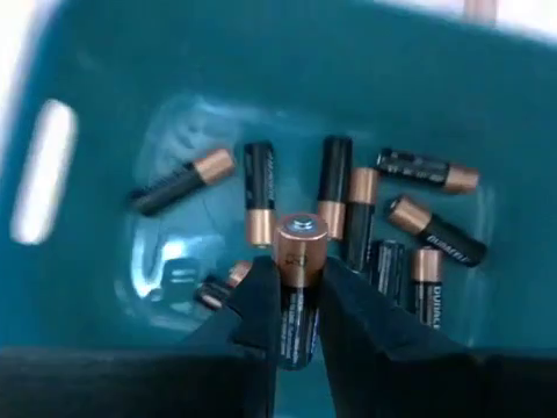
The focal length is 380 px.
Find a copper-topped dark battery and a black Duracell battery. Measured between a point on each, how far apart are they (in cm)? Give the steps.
Copper-topped dark battery: pixel (399, 164), depth ≈ 18.0 cm
Black Duracell battery: pixel (386, 261), depth ≈ 17.5 cm
Offset in the image plane ≈ 4.7 cm
Depth offset = 18.0 − 17.5 = 0.5 cm
Total distance = √(offset in the image plane² + depth offset²) = √(4.7² + 0.5²) = 4.7 cm
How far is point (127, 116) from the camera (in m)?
0.166
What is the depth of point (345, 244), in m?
0.177
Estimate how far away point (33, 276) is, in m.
0.124
